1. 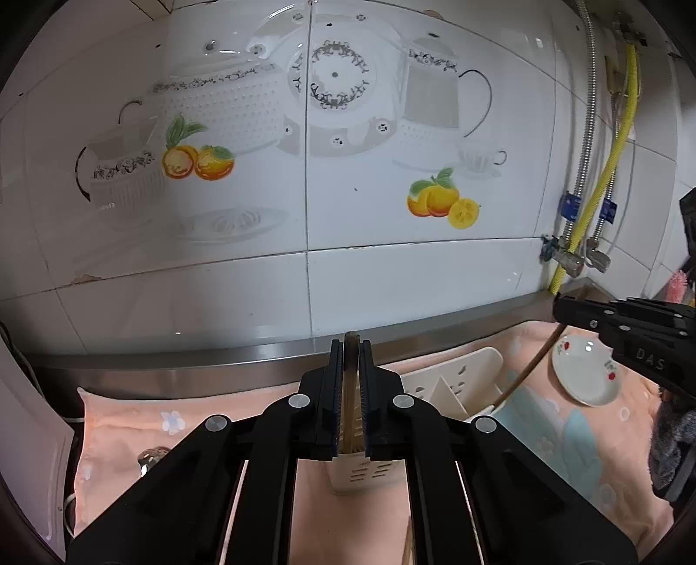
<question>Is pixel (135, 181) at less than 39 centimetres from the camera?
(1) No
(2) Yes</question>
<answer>2</answer>
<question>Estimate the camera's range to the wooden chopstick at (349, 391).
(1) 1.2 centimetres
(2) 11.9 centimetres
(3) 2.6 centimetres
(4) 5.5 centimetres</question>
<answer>2</answer>
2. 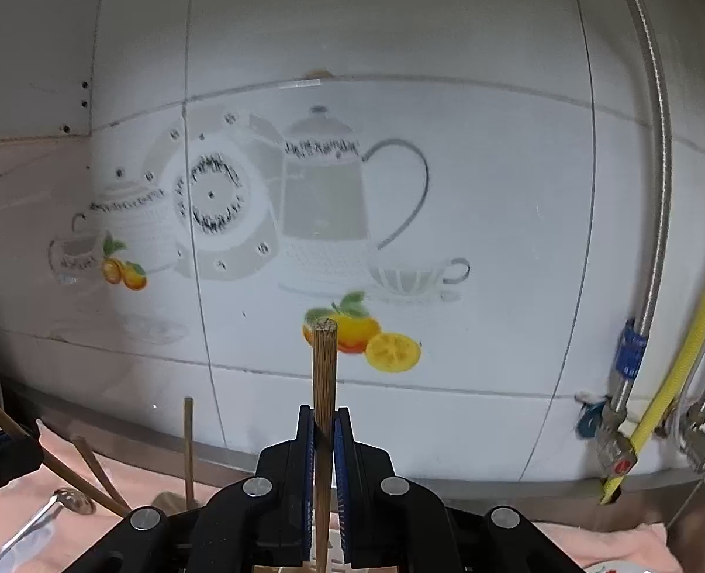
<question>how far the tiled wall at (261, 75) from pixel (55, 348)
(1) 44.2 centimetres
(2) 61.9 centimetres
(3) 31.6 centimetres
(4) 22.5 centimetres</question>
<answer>1</answer>
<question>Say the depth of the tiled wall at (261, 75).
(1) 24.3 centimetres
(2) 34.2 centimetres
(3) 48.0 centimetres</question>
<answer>1</answer>
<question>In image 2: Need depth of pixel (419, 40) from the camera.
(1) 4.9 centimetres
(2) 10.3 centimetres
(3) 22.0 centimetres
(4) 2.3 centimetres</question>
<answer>3</answer>
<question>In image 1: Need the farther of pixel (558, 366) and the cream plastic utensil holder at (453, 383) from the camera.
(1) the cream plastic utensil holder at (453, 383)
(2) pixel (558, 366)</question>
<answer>2</answer>
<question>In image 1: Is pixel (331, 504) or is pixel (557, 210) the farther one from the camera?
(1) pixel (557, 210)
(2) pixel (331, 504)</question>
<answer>1</answer>
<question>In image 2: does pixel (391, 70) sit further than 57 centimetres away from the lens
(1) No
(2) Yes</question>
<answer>1</answer>
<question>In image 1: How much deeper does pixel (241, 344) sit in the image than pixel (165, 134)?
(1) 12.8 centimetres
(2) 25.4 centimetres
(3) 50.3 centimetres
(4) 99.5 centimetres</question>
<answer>1</answer>
